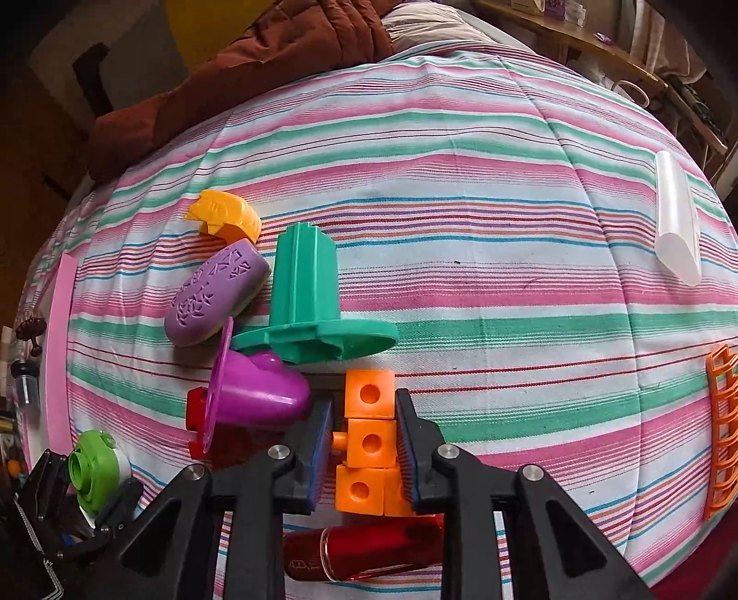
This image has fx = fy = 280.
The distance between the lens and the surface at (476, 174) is 6in.
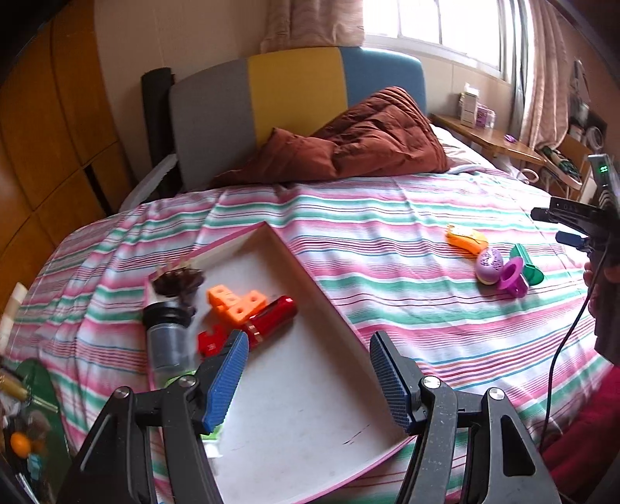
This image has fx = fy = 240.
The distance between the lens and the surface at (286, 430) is 7in.
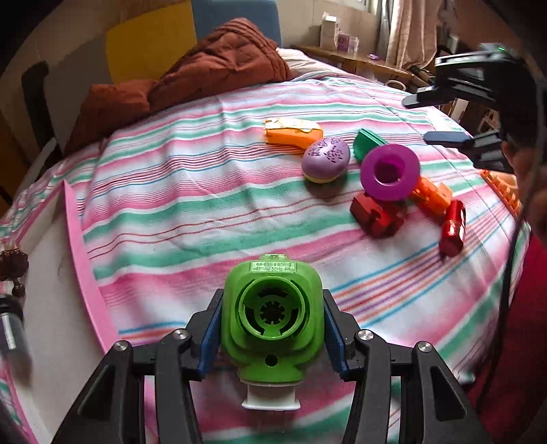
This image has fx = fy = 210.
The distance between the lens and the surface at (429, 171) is 8in.
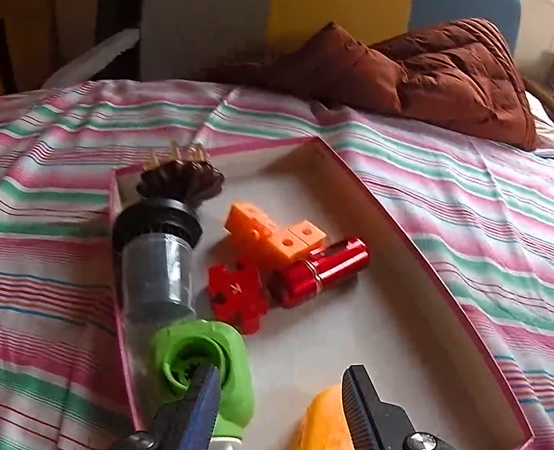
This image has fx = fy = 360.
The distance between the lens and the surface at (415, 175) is 14in.
